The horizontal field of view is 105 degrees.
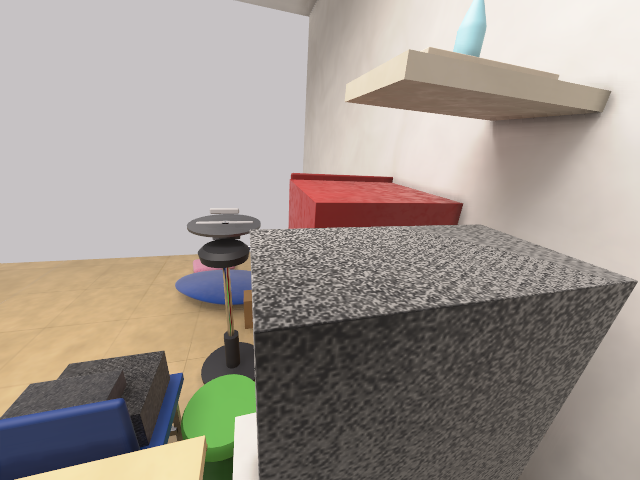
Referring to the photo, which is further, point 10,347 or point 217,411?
point 10,347

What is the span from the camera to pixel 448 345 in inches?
10.52

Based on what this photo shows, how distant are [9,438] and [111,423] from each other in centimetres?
21.7

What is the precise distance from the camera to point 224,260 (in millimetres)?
1383

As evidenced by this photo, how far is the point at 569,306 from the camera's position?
1.002 feet

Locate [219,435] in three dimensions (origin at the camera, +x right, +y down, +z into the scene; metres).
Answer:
(-0.446, 0.868, 1.092)

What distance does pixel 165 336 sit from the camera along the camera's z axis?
82.77 inches

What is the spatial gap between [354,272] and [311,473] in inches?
9.37

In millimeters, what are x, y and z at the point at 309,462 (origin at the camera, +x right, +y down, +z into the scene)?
(-12, 250, 277)

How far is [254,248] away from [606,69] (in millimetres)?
824

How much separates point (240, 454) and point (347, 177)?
1.119 meters

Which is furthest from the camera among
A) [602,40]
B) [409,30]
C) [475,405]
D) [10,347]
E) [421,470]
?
[10,347]

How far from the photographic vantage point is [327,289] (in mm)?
258

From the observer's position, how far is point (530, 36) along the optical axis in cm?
66.6

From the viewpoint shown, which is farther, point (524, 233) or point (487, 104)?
point (524, 233)

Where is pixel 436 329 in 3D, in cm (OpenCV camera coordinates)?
(11.9, 9.2, 25.2)

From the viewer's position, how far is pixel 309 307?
0.227 metres

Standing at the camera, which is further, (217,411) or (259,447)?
(217,411)

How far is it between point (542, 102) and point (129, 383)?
1.556 m

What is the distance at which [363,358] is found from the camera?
0.238 meters

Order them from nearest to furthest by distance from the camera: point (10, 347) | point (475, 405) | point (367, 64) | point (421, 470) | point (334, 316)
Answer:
point (334, 316)
point (475, 405)
point (421, 470)
point (367, 64)
point (10, 347)

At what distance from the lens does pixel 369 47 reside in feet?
4.964

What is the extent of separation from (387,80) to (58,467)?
1.309 metres
